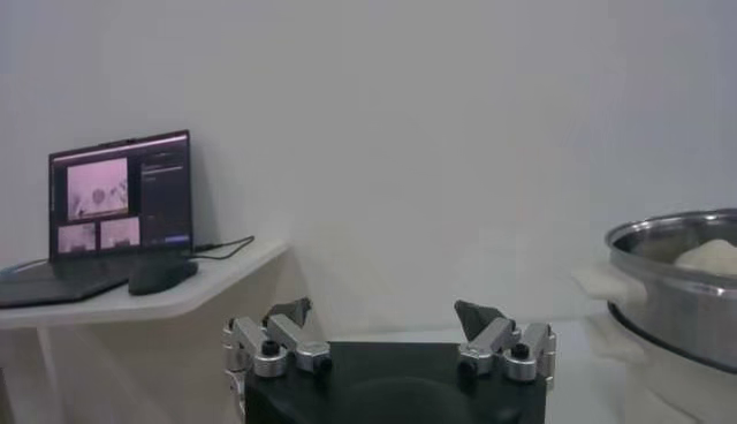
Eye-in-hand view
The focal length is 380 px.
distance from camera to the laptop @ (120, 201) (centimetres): 79.9
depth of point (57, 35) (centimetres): 85.2
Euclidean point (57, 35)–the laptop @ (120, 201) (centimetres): 42.1
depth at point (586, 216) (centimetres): 68.2
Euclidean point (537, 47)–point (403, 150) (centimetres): 29.6
